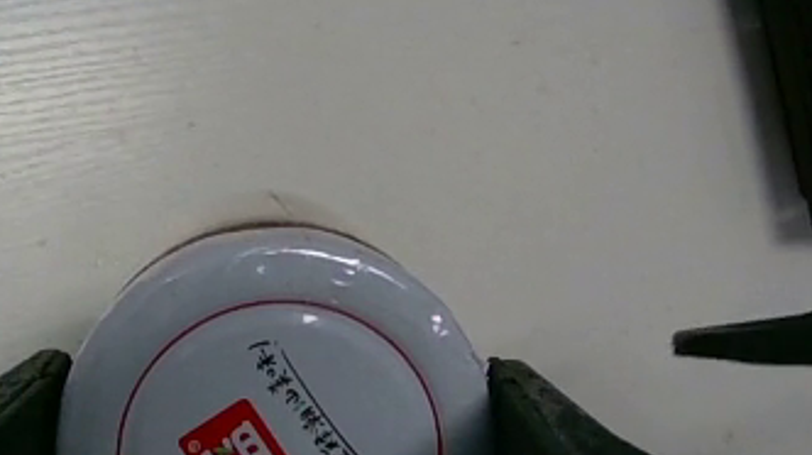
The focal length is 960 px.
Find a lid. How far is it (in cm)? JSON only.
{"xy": [277, 446], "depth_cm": 12.7}
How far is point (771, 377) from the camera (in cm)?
44.1
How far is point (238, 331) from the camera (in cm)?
12.6
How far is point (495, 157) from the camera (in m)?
0.38
